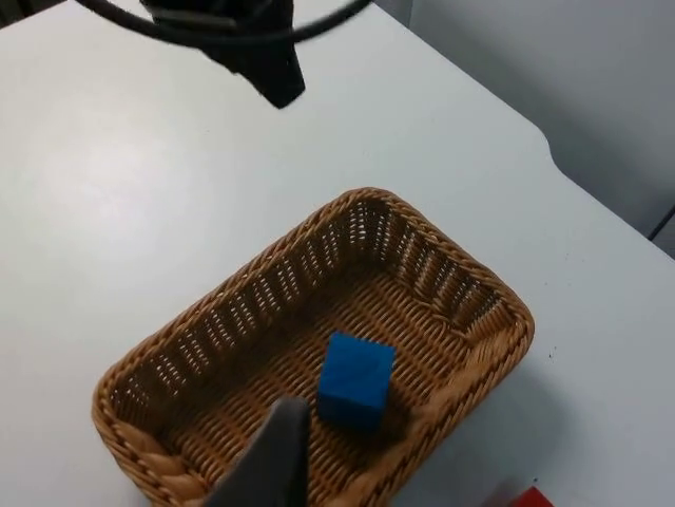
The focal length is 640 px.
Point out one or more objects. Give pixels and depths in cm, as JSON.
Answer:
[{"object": "blue cube", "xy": [355, 378], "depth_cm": 46.1}]

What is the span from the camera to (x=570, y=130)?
71.2 centimetres

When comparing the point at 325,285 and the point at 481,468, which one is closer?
the point at 481,468

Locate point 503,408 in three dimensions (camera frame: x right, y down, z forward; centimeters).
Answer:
(13.6, 11.1, 52.6)

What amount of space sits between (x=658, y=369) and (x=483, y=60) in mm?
404

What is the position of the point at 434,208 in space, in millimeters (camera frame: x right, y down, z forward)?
(95, -62, 627)

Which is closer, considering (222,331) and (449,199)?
(222,331)

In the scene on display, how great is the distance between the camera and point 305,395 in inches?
20.07

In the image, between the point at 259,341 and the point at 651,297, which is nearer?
the point at 259,341

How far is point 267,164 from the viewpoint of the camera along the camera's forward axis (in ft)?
2.11

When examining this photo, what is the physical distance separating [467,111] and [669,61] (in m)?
0.20

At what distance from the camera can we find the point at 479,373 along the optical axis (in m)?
0.47

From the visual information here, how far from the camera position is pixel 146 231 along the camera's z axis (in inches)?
23.28

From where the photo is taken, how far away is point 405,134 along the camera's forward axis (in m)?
0.68

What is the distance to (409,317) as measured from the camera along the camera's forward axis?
55.1 centimetres

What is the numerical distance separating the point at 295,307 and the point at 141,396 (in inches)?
5.68

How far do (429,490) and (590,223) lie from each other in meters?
0.31

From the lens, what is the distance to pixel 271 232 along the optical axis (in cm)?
60.0
